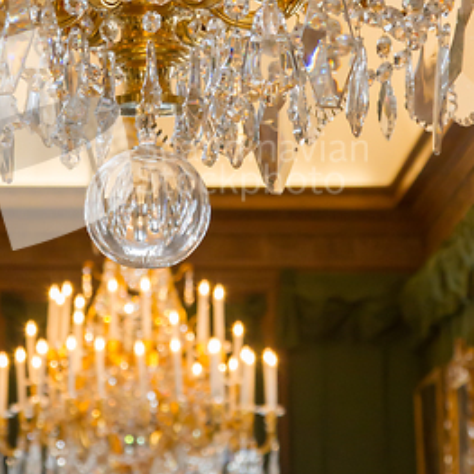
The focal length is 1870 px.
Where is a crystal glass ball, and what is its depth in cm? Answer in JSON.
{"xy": [146, 208], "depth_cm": 160.0}
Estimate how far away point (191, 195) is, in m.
1.61
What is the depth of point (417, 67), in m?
1.59
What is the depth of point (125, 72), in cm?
169.6
